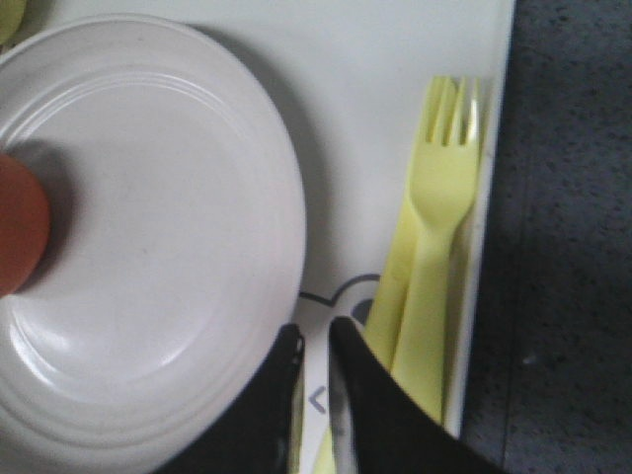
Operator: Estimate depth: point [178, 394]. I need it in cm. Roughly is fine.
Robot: 20 centimeters
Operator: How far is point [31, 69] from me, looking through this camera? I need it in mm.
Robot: 248 millimeters
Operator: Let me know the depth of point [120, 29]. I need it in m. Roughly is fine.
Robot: 0.24 meters
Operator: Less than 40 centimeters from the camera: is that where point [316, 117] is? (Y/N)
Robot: Y
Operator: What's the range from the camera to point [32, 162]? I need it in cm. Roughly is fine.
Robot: 24 centimeters
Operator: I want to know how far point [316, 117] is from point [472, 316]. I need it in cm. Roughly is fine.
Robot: 10 centimeters
